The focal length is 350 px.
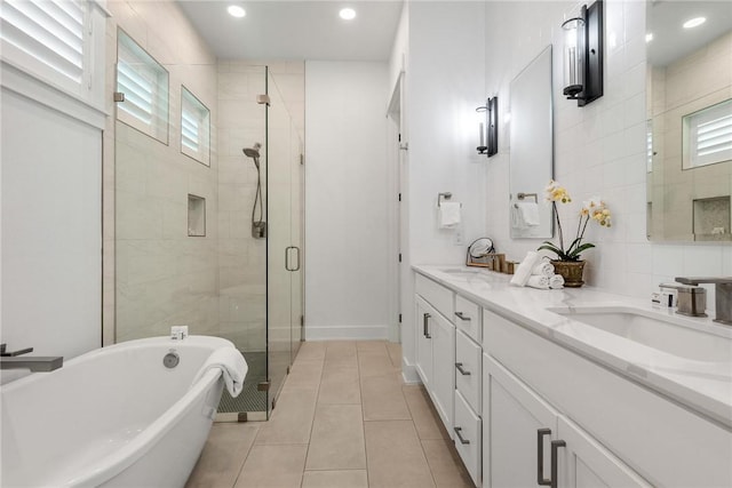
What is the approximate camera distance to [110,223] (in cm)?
205

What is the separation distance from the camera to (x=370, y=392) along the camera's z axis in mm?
2520

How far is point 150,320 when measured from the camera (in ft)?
7.26

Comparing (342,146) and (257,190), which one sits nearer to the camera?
(257,190)

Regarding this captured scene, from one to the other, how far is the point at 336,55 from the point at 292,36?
1.69ft

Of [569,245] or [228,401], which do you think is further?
[228,401]

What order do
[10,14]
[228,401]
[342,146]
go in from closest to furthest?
1. [10,14]
2. [228,401]
3. [342,146]

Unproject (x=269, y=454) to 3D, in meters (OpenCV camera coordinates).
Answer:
(-0.49, 1.07, 1.79)

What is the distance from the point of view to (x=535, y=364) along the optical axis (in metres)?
0.94

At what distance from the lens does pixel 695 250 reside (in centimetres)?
110

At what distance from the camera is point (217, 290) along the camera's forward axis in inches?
94.6

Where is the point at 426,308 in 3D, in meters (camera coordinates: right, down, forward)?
(0.38, 0.41, 2.26)

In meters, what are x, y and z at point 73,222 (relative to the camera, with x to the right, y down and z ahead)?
(-1.48, -0.11, 1.78)

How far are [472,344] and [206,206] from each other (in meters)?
1.93

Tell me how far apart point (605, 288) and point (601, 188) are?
429 millimetres

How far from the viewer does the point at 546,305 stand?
111 centimetres

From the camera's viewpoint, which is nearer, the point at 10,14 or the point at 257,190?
the point at 10,14

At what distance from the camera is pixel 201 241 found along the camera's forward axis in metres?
2.39

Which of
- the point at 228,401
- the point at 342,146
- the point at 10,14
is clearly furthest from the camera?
the point at 342,146

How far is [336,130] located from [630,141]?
2.89m

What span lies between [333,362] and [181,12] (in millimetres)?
3241

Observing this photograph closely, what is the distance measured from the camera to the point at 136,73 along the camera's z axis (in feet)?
7.29

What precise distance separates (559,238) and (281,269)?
6.44 ft
